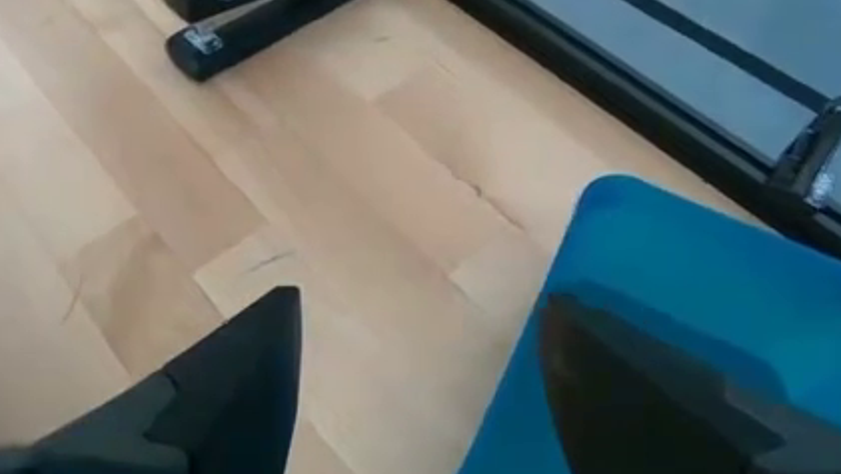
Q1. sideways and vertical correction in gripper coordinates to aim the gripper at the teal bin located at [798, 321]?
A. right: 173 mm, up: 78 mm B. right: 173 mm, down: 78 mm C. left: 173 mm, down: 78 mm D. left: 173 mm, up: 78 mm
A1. B

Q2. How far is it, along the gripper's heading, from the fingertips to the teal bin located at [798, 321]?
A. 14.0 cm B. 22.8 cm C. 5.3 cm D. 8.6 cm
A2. A

